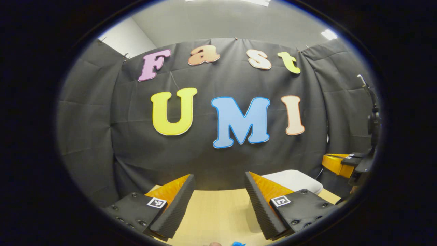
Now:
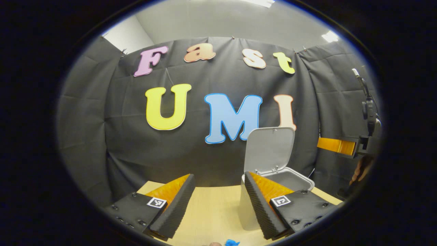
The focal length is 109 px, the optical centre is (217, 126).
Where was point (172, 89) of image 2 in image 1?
[177, 93]
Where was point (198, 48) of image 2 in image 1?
[201, 50]
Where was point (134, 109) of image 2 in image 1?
[139, 114]
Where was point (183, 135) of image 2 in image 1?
[190, 140]
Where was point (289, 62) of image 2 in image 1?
[293, 61]
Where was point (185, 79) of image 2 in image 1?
[191, 82]
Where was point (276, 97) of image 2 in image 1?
[283, 99]
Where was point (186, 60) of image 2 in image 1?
[190, 63]
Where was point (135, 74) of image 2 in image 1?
[139, 79]
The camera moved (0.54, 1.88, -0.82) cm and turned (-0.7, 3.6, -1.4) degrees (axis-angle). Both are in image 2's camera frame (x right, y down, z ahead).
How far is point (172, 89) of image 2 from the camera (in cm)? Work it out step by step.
Match in image 1: (177, 93)
Lens distortion: too large to triangulate
Depth ≈ 64.0 cm
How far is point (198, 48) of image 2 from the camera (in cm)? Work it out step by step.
Match in image 1: (201, 50)
Lens distortion: too large to triangulate
Depth ≈ 66.8 cm
